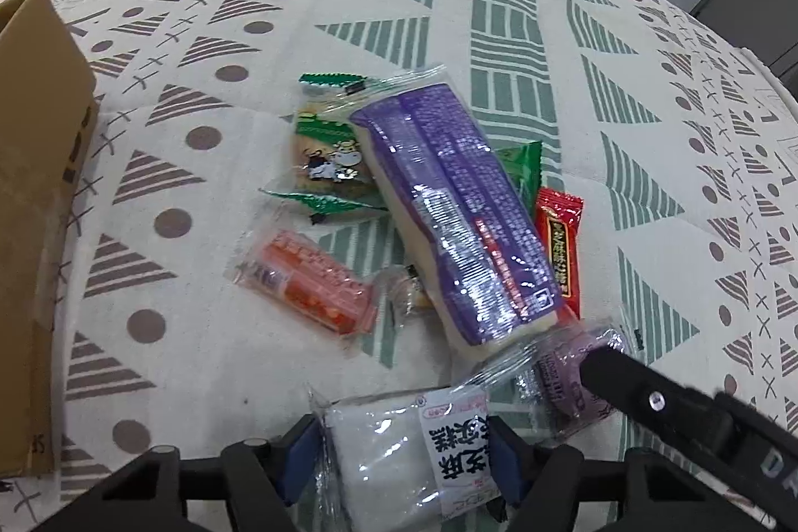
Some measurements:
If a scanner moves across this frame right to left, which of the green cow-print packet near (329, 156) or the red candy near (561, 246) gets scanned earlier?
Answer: the red candy
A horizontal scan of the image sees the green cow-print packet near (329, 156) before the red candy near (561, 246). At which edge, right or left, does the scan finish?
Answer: right
